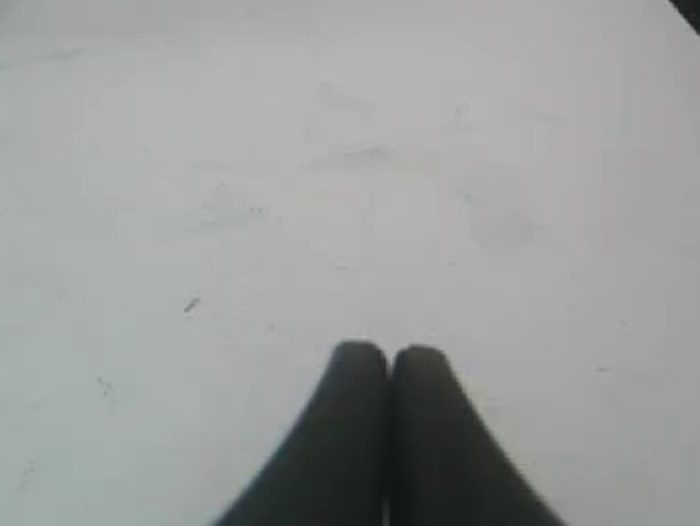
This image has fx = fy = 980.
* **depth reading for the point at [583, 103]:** 43 cm
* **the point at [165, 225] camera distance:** 37 cm
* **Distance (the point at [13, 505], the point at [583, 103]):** 28 cm
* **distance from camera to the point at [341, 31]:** 48 cm
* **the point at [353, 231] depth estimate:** 37 cm
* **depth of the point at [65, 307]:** 34 cm
